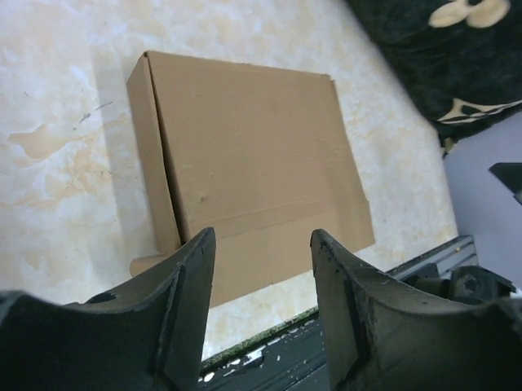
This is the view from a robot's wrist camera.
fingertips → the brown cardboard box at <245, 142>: 19.9 centimeters
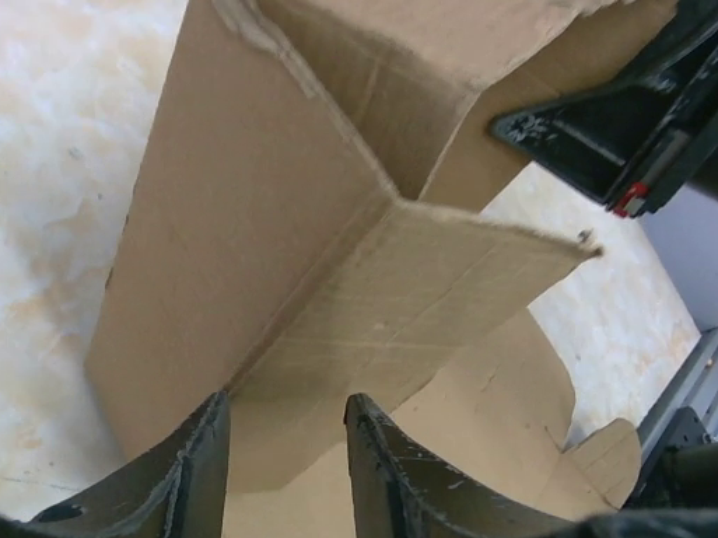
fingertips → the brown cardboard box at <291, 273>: 4.5 centimeters
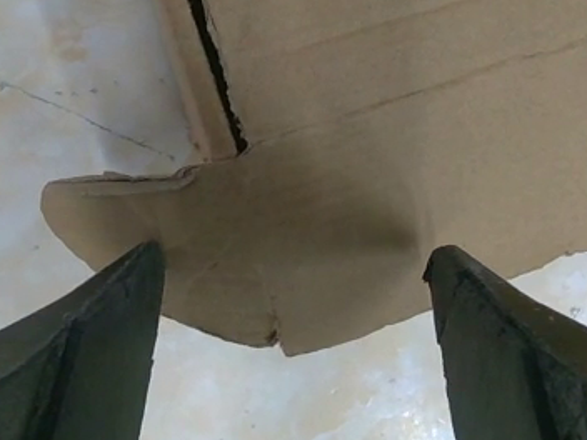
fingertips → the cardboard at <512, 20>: 7.2 centimeters
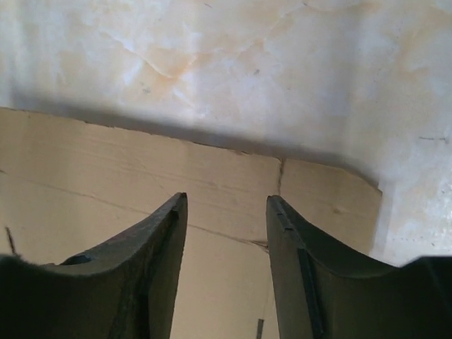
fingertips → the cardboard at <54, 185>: 19.0 centimeters
